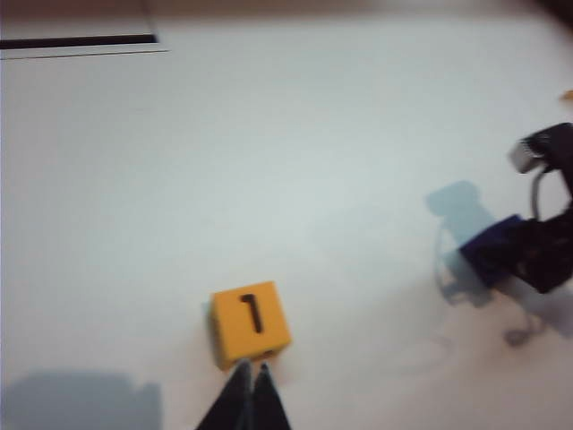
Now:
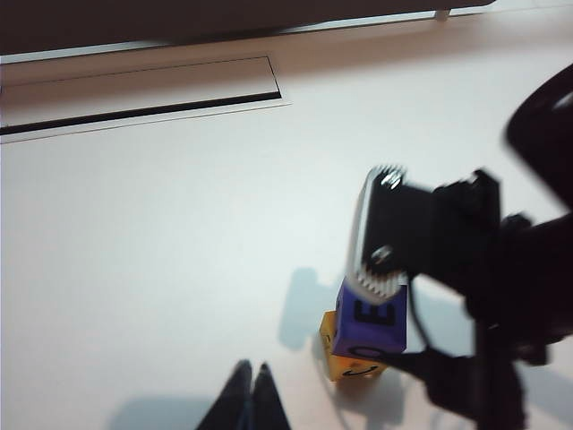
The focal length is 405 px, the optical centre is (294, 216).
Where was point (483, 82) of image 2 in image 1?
[380, 49]
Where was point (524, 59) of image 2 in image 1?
[418, 29]
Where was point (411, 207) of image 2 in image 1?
moved
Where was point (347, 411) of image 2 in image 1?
hidden
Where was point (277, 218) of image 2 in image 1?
[156, 184]
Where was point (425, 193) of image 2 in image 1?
moved
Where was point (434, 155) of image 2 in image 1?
[332, 120]
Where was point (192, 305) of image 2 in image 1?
[40, 293]
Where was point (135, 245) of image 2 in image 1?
out of view
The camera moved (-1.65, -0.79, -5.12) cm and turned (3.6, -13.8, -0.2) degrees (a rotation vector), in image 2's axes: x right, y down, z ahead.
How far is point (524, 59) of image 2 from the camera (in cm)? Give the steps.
In image 1: (418, 29)
Lens distortion: small
Without the rotation = (418, 29) rotated by (-3.6, 13.8, 0.2) degrees = (531, 41)
Shift in y = 41 − 59 = -18 px
Pixels from centre = 41 − 216 = -175 px
Depth = (focal length × move down − pixels from centre × move ahead) / shift = (405 × (-0.79) − (-175) × (-5.12)) / (-18) = (-319.95 − 896) / (-18) = -1215.95 / (-18) = 67.6 cm
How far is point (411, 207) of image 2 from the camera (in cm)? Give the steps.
In image 1: it moved, so can't triangulate
Estimated depth ≈ 21.2 cm
